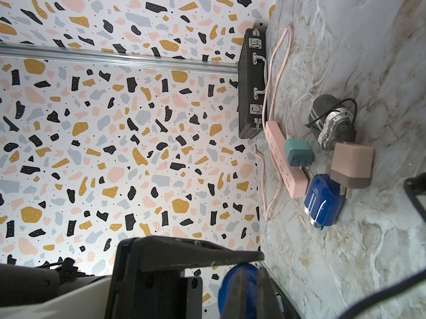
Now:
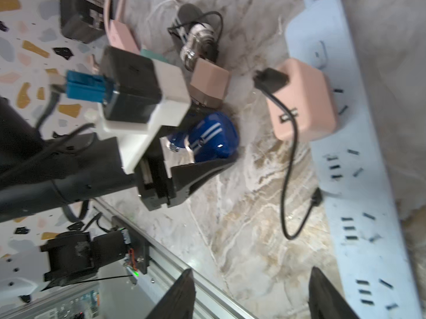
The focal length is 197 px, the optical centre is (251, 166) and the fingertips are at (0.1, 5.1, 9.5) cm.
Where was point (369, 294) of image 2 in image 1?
out of view
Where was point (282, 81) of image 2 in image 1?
out of view
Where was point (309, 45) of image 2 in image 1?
out of view
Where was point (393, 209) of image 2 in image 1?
out of view
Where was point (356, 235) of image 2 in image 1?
out of view
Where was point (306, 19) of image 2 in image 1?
out of view
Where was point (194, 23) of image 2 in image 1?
[329, 112]
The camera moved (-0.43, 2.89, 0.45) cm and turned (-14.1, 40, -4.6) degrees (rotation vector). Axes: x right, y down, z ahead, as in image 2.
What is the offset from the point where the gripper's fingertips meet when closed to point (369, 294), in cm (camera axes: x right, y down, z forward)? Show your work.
Same point in image 1: out of view, so can't triangulate
Depth ~ 13.4 cm
Right of the camera ~ 8.1 cm
Down from the camera ~ 8.1 cm
Offset = (right, down, depth) - fingertips = (8.1, 8.1, 13.4) - (0.1, 5.1, 9.5) = (8.0, 3.0, 3.9) cm
Between the fingers? no
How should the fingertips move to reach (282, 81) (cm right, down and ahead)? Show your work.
Same point in image 1: out of view, so can't triangulate
Depth ~ 10.8 cm
Right of the camera ~ 1.7 cm
Down from the camera ~ -4.4 cm
Offset = (right, down, depth) - fingertips = (1.7, -4.4, 10.8) - (0.1, 5.1, 9.5) = (1.6, -9.5, 1.3) cm
Between the fingers? no
